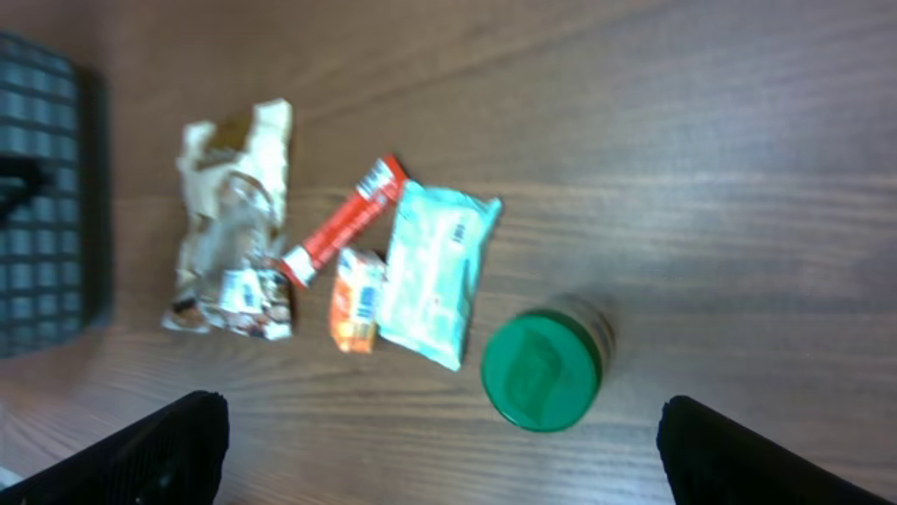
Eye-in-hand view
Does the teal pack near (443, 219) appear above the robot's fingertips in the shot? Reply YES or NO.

YES.

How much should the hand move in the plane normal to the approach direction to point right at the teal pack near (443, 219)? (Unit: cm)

Left by 0.3 cm, then down by 5.1 cm.

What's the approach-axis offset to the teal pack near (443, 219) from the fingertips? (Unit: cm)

25.3 cm.

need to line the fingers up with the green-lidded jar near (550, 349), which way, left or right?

Right.

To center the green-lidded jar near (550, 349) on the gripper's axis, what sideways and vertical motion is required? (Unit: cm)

Right by 5.6 cm, then down by 8.1 cm.

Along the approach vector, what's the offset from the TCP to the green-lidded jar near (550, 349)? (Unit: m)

0.131 m.

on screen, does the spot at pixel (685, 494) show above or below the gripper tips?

Below.

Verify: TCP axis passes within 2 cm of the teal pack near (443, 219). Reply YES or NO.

NO.

